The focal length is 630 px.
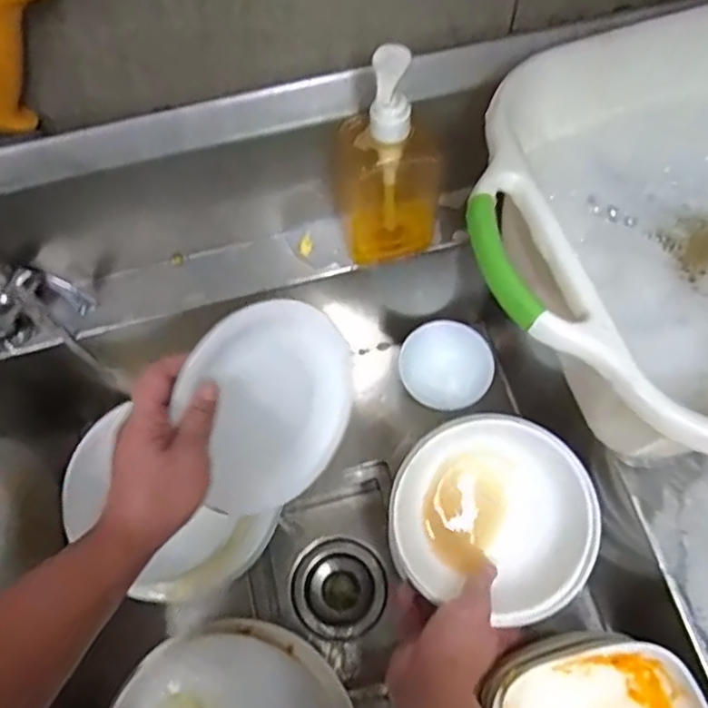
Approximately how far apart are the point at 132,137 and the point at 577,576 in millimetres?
532

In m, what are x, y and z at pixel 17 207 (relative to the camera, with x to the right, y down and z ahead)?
(-0.296, -0.129, 0.553)

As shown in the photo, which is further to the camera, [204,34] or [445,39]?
[445,39]

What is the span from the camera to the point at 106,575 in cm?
41.3

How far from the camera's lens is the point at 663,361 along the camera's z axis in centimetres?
47.6

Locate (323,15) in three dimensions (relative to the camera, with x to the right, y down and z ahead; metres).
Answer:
(-0.023, -0.258, 0.479)

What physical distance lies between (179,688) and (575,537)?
0.41 metres

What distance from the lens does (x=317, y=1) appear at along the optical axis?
0.47 meters

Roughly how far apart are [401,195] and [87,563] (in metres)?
0.41

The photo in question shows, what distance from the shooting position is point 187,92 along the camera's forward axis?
500mm

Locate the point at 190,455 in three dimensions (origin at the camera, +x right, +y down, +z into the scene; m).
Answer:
(-0.124, 0.076, 0.473)

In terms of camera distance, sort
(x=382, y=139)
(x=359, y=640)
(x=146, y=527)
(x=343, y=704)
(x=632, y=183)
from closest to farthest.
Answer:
(x=146, y=527)
(x=382, y=139)
(x=632, y=183)
(x=343, y=704)
(x=359, y=640)

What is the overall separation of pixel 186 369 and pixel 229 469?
12.2 centimetres

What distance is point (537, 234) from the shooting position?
1.428 ft

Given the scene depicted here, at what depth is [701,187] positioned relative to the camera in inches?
21.25

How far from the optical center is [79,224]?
0.60 metres

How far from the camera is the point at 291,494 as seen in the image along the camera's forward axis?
60.2 centimetres

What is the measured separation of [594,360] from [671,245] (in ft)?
0.66

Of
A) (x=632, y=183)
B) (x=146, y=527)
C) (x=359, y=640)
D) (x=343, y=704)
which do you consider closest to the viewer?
(x=146, y=527)

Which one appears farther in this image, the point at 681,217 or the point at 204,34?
the point at 681,217

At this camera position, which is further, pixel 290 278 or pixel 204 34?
pixel 290 278

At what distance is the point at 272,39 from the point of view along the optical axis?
487 millimetres

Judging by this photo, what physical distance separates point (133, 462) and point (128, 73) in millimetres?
291
